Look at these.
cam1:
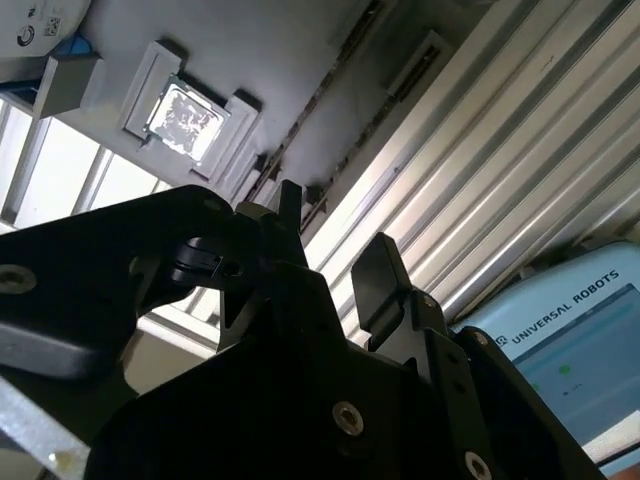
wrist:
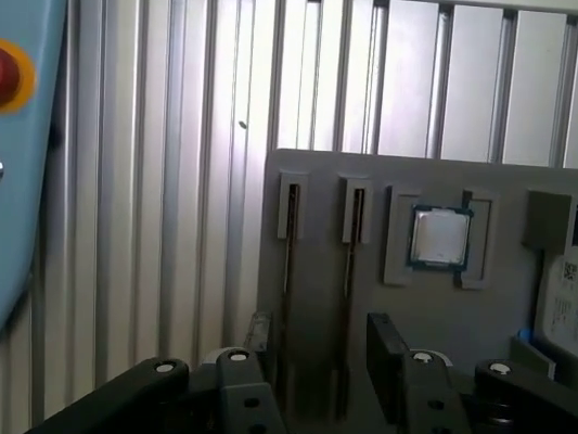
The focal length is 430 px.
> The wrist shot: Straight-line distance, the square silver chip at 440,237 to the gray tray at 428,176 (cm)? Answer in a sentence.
The vector from the square silver chip at 440,237 to the gray tray at 428,176 has a length of 3.6 cm.
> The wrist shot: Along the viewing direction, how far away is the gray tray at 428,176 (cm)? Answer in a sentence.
The estimated depth of the gray tray at 428,176 from the camera is 25.3 cm.
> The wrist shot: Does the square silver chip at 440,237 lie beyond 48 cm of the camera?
no
